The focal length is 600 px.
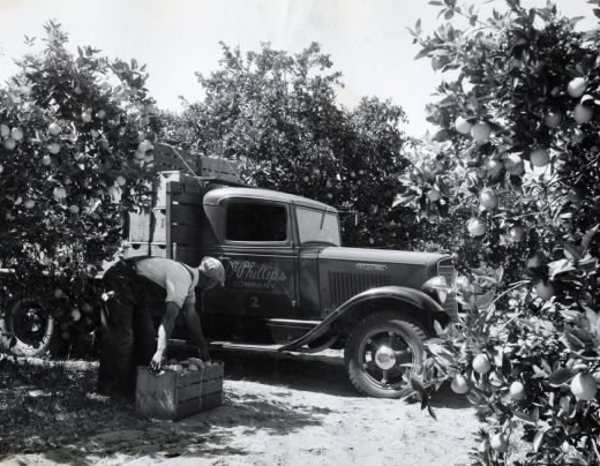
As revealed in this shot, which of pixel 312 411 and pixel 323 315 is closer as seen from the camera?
pixel 312 411

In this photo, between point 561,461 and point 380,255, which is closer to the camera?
point 561,461

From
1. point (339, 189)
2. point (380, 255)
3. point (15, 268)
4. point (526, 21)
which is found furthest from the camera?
point (339, 189)

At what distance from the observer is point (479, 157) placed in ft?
7.24

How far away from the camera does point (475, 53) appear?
2.03 m

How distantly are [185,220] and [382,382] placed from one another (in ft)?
8.62

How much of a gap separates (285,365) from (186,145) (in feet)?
24.4

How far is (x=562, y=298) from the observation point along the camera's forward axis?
80.0 inches

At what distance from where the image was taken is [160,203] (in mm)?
6353

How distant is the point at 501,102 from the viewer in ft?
6.66

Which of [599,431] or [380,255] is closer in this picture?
[599,431]

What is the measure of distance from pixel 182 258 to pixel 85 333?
1202 mm

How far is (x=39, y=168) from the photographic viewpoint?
15.0 ft

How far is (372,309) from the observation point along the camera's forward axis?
5.68 metres

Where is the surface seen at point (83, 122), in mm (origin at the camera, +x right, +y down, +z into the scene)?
(-1682, -856, 4689)

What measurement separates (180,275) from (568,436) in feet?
10.7

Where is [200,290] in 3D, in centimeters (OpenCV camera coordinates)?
(-106, 61, 635)

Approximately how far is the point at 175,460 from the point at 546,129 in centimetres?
276

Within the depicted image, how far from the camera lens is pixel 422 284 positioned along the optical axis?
5.79m

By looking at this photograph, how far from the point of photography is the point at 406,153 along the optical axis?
8.31ft

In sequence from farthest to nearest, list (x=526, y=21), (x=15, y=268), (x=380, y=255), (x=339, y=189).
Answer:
(x=339, y=189), (x=380, y=255), (x=15, y=268), (x=526, y=21)

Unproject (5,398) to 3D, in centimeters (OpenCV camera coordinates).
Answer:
(-231, 130, 469)

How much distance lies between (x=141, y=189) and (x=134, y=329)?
117 cm
